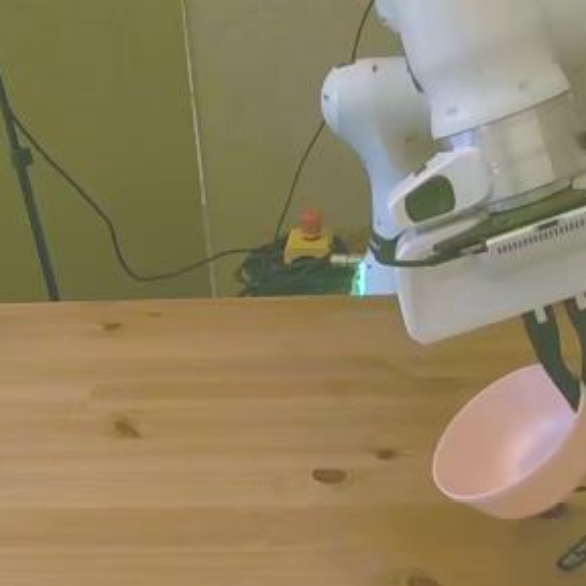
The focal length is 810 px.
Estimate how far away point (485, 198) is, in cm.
48.4
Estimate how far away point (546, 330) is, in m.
0.533
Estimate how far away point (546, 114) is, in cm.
46.6
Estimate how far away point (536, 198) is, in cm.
48.9
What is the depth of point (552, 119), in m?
0.468
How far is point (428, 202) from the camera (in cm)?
49.5
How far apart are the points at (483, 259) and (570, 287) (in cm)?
5.8
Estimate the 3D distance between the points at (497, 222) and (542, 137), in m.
0.060
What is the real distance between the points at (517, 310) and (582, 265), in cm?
4.8
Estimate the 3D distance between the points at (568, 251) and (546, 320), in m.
0.049
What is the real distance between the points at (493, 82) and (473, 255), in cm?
10.8
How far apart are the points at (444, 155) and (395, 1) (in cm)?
9.4
